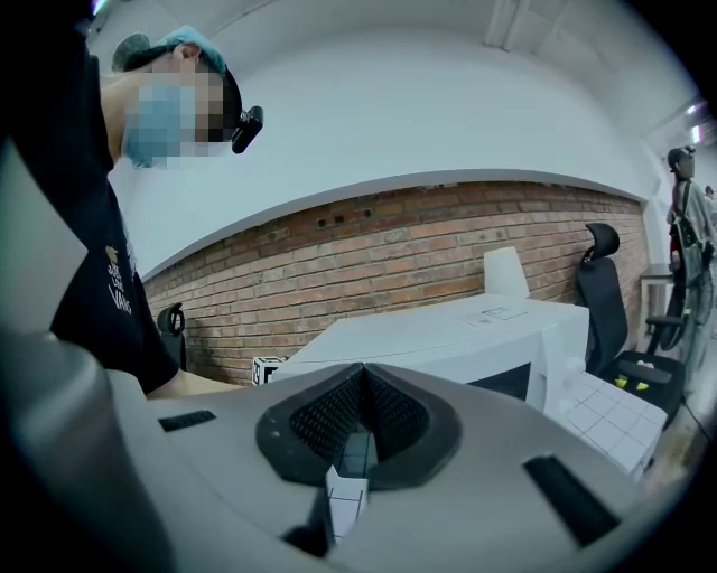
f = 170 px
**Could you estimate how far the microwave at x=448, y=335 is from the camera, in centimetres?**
20.7 cm.

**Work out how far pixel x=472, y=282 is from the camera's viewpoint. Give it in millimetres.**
603 mm.

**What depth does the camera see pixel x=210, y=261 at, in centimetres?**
75.9 cm.

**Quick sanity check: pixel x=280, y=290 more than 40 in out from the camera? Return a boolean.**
False

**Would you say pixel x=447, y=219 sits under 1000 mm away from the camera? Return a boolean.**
True

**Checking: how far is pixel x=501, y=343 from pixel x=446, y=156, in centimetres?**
62.5 cm.

